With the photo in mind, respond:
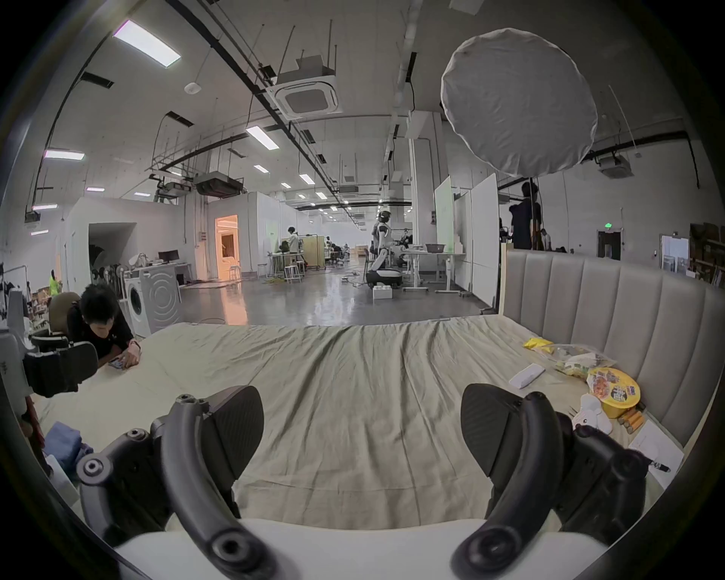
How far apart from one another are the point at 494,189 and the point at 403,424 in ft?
9.070

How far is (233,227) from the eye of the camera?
6512 mm

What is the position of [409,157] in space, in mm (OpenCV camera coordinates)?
(1509, -4313, 6019)

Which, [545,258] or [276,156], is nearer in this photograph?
[545,258]

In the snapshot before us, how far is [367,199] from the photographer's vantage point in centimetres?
708.1

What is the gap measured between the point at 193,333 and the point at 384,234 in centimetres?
368.4

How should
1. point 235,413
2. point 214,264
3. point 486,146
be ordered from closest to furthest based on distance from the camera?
1. point 235,413
2. point 486,146
3. point 214,264

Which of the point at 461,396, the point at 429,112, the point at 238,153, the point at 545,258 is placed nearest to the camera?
the point at 461,396

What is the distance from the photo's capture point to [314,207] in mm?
6953

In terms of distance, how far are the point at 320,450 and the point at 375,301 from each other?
3.176m

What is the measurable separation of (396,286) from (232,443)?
4126mm

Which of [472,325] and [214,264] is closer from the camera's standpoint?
[472,325]

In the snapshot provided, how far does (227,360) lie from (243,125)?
19.238ft

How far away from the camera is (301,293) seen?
4.327 metres

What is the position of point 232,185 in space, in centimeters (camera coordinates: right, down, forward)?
(-432.3, -349.0, 571.8)

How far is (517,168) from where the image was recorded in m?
0.837

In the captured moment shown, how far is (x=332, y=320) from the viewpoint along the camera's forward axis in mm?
2717

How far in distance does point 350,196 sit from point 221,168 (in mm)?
4686

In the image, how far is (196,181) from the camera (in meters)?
4.818

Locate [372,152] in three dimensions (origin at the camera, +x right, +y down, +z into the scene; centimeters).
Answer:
(34.6, -468.4, 634.0)

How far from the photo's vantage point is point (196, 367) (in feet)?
1.900

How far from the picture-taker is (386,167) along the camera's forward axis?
6.667 m

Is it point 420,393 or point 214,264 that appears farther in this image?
point 214,264
